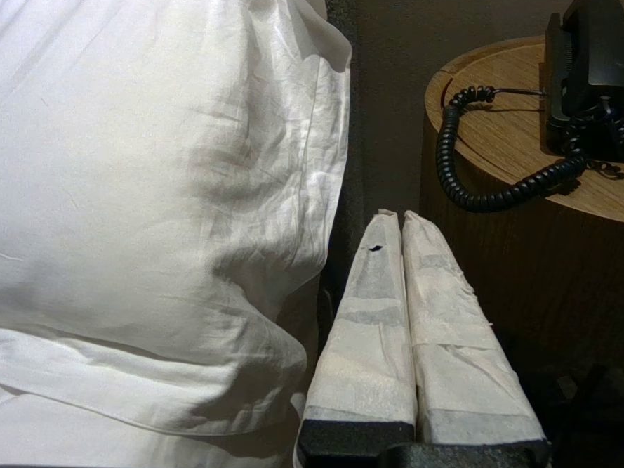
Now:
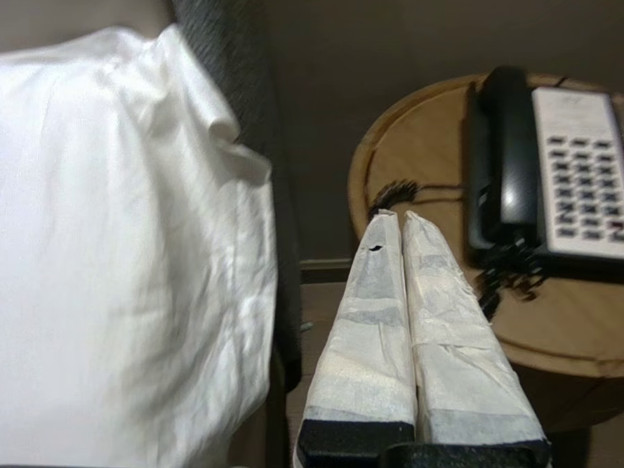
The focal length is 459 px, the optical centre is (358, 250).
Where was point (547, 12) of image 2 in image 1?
out of view
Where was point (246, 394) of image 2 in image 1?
[304, 245]
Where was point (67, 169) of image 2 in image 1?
[173, 6]
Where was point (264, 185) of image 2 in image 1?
[345, 70]
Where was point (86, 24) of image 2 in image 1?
out of view
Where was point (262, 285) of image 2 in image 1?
[332, 162]
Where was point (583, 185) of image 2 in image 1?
out of view
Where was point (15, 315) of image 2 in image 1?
[107, 90]
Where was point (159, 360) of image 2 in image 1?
[227, 162]
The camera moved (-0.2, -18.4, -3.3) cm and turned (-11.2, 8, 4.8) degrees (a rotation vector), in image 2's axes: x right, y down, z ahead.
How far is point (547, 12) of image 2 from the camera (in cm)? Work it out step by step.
Same point in image 1: out of view, so can't triangulate
Depth ≈ 59.9 cm
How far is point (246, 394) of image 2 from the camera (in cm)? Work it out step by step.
Same point in image 1: (304, 245)
Lens distortion: small
Corrected for the turn = (304, 245) rotated by (11.2, -8, -4.8) degrees = (231, 160)
Disparity in y = 160 − 394 = -234 px
Pixels from centre = 160 − 250 = -90 px
Depth = (focal length × move down − pixels from centre × move ahead) ÷ disparity = (459 × (-18.4) − (-90) × (-3.3)) ÷ (-234) = (-8445.6 − 297) ÷ (-234) = -8742.6 ÷ (-234) = 37.4 cm
